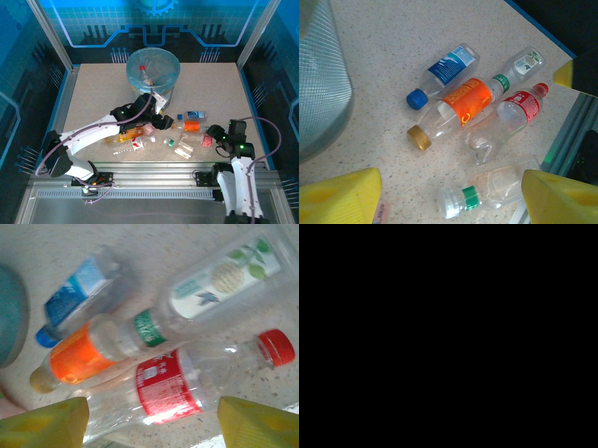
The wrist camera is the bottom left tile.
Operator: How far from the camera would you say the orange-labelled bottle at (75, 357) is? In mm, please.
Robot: 195 millimeters
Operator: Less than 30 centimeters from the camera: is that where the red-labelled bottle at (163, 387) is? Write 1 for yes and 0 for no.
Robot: 1
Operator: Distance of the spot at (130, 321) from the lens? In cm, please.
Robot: 18.2 centimeters
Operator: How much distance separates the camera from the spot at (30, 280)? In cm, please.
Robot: 33.3 centimeters
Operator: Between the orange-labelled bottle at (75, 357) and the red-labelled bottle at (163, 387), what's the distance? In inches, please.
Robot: 4.1 inches
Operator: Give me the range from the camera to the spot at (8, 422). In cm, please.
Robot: 6.5 centimeters
